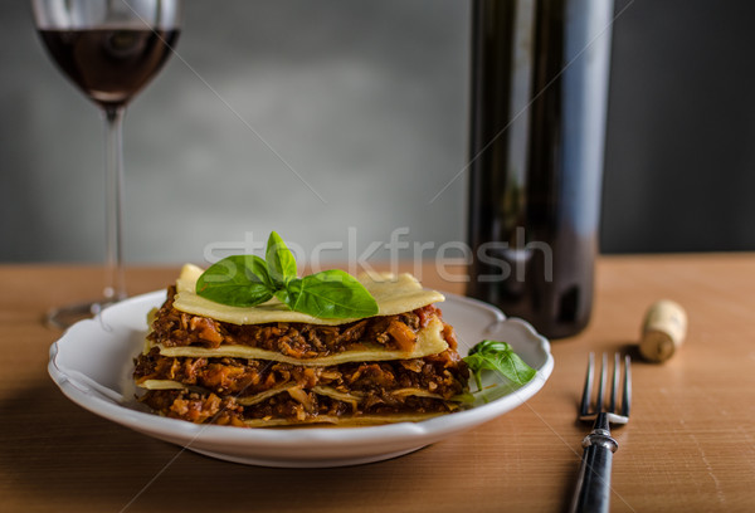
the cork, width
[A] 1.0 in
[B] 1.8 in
[A]

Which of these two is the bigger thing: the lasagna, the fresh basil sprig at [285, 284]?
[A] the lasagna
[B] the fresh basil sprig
[A]

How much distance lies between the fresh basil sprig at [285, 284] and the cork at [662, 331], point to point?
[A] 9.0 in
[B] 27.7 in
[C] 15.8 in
[A]

